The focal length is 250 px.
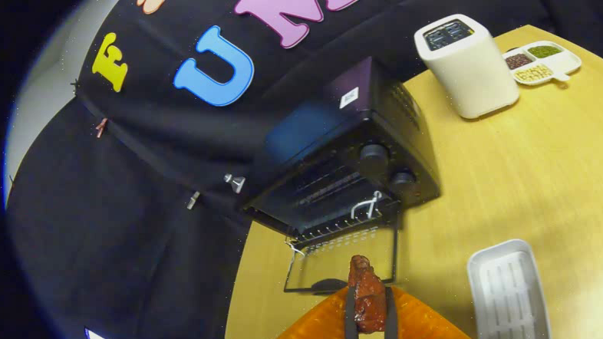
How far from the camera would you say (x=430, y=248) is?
29.6 cm

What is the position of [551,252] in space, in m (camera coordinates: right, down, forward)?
(0.259, 0.101, 0.152)

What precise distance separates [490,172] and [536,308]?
23.4cm

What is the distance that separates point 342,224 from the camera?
0.43m

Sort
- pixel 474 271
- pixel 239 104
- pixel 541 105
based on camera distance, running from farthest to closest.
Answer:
pixel 239 104 > pixel 541 105 > pixel 474 271

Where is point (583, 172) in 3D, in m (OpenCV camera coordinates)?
(0.335, -0.006, 0.158)

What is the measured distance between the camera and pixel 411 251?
0.32 m

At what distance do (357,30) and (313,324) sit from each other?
811 millimetres

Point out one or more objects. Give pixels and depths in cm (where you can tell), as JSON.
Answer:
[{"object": "food", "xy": [367, 293]}, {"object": "table", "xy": [559, 162], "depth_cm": 19.6}, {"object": "small divided dish", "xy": [542, 61], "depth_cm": 26.5}, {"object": "white box-shaped appliance", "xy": [467, 67], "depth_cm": 27.1}, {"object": "white ribbed tray", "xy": [509, 297], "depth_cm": 16.3}]

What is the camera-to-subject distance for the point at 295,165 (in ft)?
1.09

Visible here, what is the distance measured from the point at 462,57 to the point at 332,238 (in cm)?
43.5

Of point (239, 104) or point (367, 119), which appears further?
point (239, 104)

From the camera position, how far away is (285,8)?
64.0 cm

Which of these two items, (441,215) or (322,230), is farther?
(322,230)

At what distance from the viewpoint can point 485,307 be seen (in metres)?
0.18

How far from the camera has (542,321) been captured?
0.360 ft

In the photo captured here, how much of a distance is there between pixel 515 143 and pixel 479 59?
0.519 ft

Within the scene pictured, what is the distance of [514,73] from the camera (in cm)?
32.0
